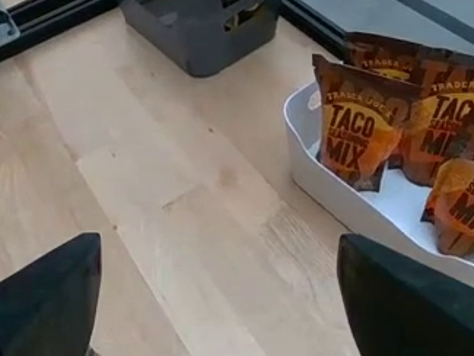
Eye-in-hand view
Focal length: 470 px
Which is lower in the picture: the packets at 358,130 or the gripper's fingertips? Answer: the gripper's fingertips
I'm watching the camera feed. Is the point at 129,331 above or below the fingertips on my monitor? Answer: below
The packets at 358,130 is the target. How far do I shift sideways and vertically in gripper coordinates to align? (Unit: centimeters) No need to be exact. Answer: 13 to the right / 4 down
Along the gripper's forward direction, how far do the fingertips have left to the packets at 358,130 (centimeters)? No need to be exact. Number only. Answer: 25
